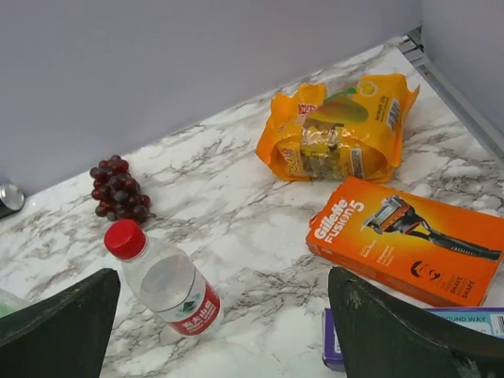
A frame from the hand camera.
Judging by the image, how wide do you think the bottle located at x=162, y=276 is?
(a) 3.1 centimetres (b) 6.1 centimetres (c) 1.5 centimetres (d) 12.2 centimetres
b
Determine the physical width of the cap located at x=124, y=237.
(a) 0.9 centimetres (b) 6.3 centimetres (c) 3.3 centimetres (d) 1.7 centimetres
c
What's the z-distance of the bottle located at x=162, y=276 from the camera?
(a) 33.5 centimetres (b) 18.7 centimetres
a
Give me the direct distance from the bottle located at x=162, y=276 to the cap located at x=124, y=237.
(a) 1.9 centimetres (b) 5.5 centimetres (c) 3.8 centimetres (d) 2.7 centimetres
b
